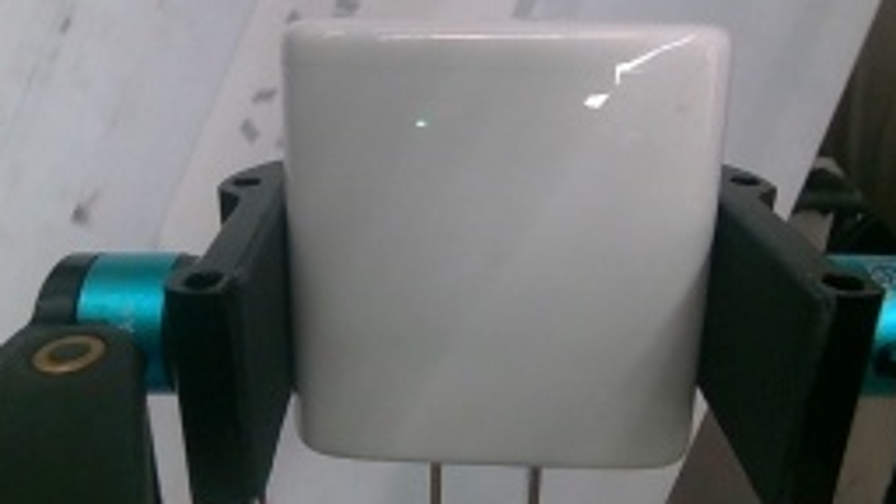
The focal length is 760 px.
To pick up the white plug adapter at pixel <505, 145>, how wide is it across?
About 5.0 centimetres
